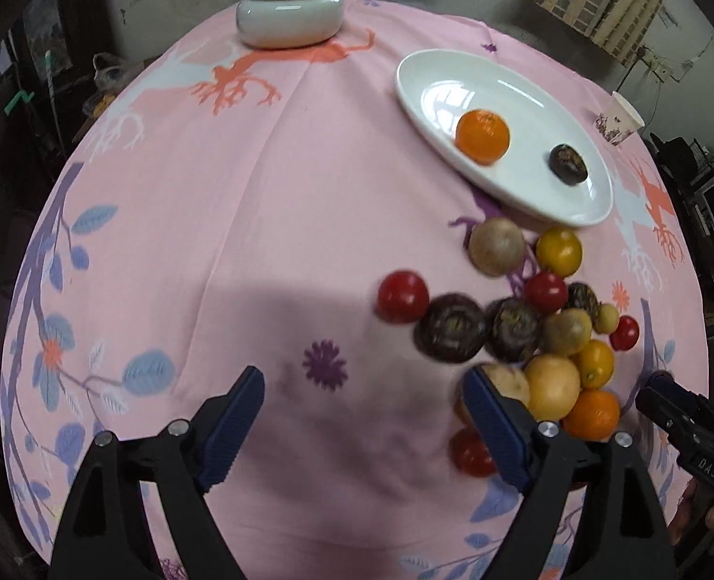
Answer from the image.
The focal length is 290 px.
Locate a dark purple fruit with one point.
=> (568,163)
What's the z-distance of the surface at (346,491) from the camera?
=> Roughly 13.4 cm from the viewpoint.
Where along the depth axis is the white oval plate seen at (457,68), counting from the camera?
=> The depth is 25.6 cm.
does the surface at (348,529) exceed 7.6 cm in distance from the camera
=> yes
